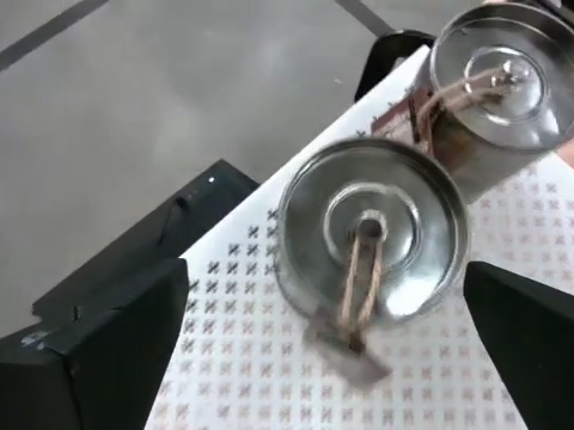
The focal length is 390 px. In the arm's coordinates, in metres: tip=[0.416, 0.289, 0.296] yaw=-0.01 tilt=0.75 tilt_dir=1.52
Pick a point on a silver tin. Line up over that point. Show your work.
Silver tin: pixel (366, 179)
Where the gripper would land: (319, 305)
Offset right in the picture: about 0.019 m
Offset up in the picture: about 0.048 m
Picture right, in the arm's axes = (cos(yaw), sin(yaw)) = (cos(-0.01), sin(-0.01)) = (1.000, -0.010)
Picture up, in the arm's axes = (-sin(yaw), cos(yaw)) = (0.010, 1.000)
Move = offset right * picture right + offset up * picture up = 0.019 * (1.000, -0.010) + 0.048 * (0.010, 1.000) = (0.019, 0.048) m
New position = tip + move = (0.416, 0.289) + (0.019, 0.048) = (0.435, 0.337) m
Distance to move = sqrt(0.019^2 + 0.048^2) = 0.052 m
Lined up before moving (within 0.02 m)? 0.052 >= 0.02, so no
